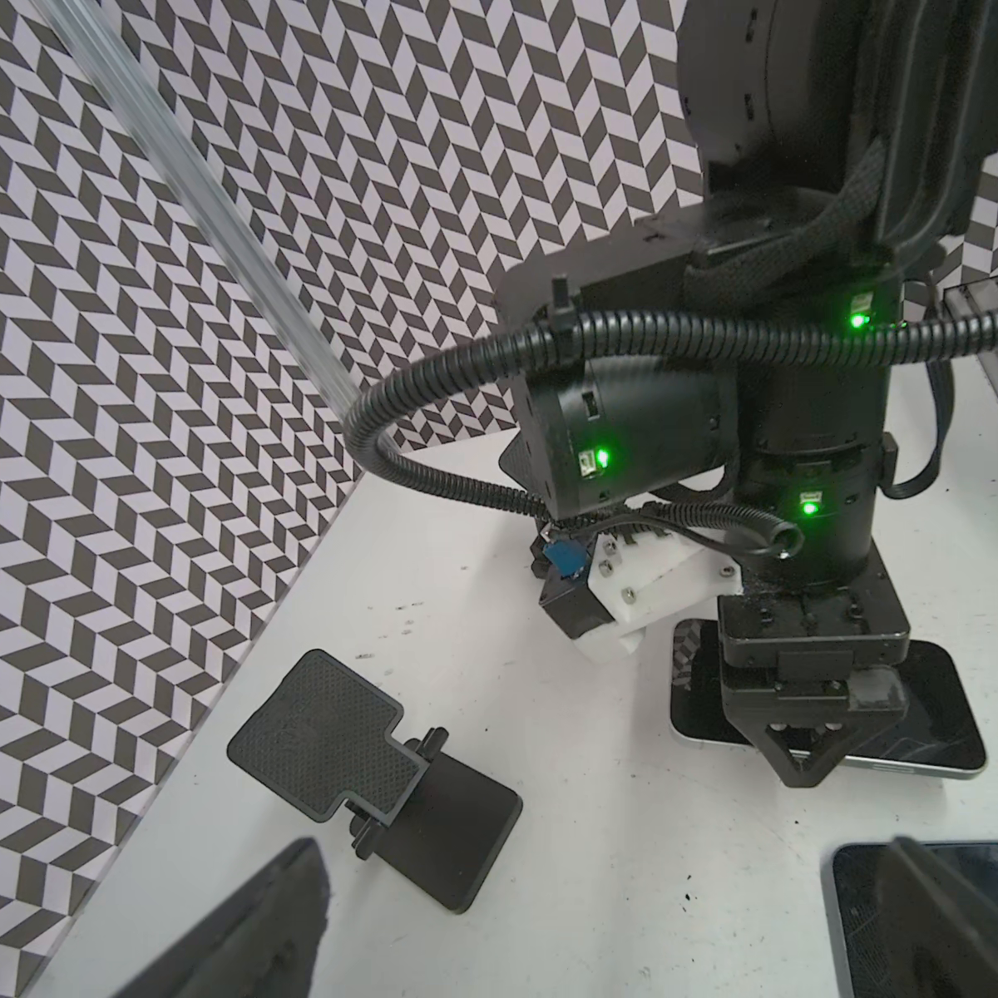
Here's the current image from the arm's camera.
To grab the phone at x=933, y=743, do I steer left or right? Right.
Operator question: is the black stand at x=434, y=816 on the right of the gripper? No.
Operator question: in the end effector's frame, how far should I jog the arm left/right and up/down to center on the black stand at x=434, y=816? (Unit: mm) Left: 94mm, down: 224mm.
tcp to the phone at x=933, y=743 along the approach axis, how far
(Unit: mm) Around 148mm.
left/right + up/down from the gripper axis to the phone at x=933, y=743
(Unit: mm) Right: 179mm, down: 129mm.
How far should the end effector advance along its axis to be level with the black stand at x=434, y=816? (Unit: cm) Around 18.0cm.
